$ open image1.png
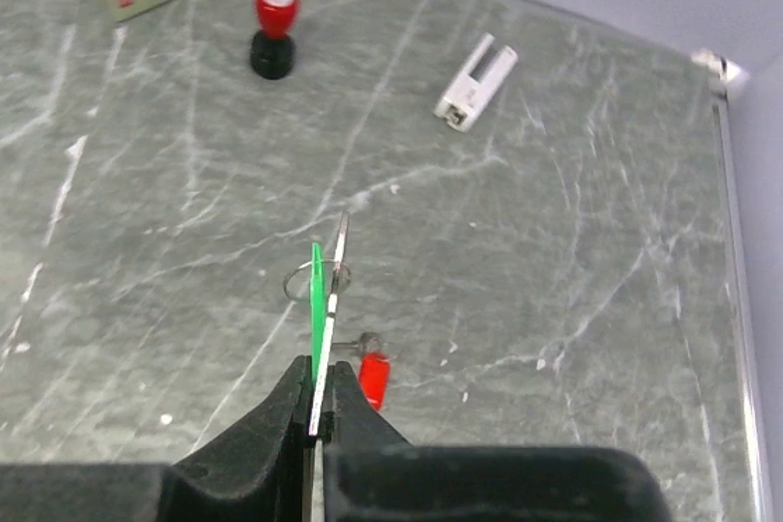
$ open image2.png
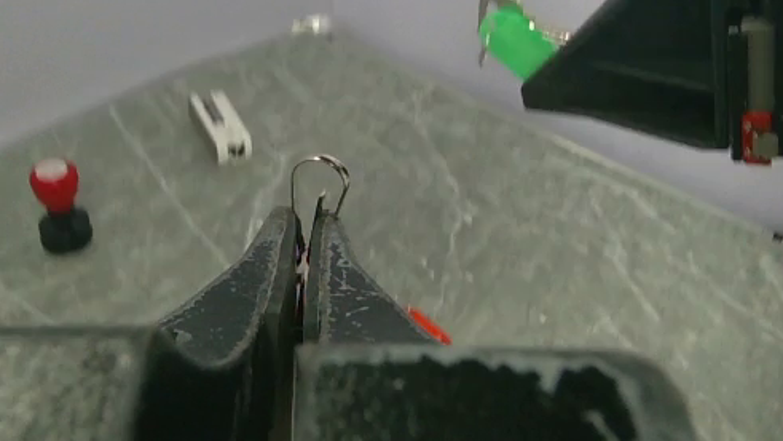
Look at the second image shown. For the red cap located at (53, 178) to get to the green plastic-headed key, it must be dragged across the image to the right.
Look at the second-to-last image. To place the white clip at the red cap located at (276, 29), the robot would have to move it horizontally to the left in the image.
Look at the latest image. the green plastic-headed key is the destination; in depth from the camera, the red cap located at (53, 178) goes closer
